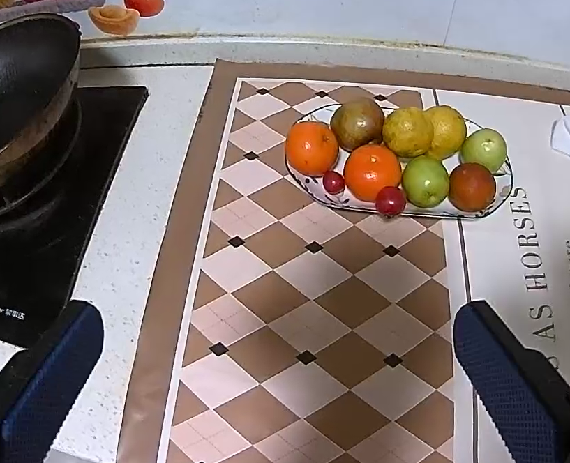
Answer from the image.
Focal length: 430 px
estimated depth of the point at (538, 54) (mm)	548
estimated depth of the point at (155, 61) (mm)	618
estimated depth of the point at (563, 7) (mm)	465
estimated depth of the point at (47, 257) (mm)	449
